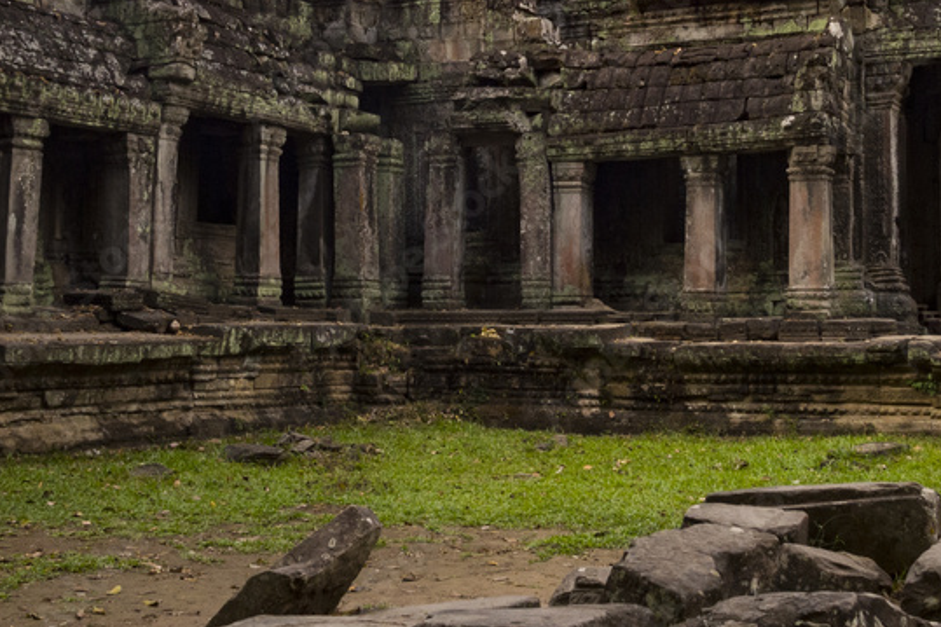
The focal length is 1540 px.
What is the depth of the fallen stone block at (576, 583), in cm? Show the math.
Edges: (548, 601), (607, 598)
Physical size: about 20.2 cm
Size in pixels = sqrt((607 - 548)^2 + (601 - 598)^2) = 59 px
Depth = focal length * physical size / size in pixels = 1540 * 20.2 / 59 = 527.3 cm
